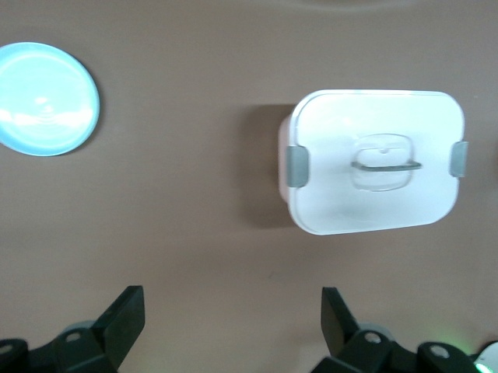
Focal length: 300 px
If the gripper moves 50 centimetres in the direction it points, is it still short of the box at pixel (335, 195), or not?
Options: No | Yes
No
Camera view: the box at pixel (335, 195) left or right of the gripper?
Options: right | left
right
